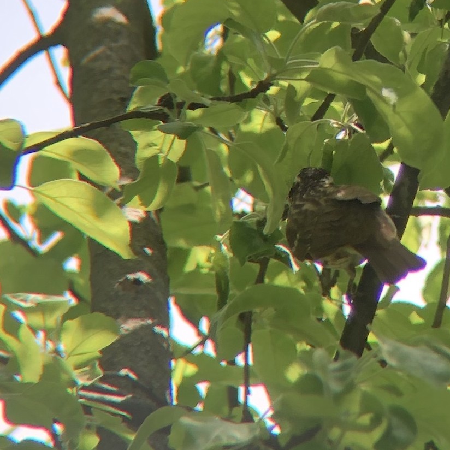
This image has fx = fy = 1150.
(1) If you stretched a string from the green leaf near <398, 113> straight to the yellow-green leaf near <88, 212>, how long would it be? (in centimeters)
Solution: Around 22.8 centimetres
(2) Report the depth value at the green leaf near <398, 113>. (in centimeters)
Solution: Around 72.3 centimetres
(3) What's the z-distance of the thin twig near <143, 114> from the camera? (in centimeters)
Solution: Around 78.0 centimetres
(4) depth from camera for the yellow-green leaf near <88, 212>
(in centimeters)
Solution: Around 78.8 centimetres
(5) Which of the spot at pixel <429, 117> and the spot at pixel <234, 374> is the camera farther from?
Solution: The spot at pixel <234, 374>
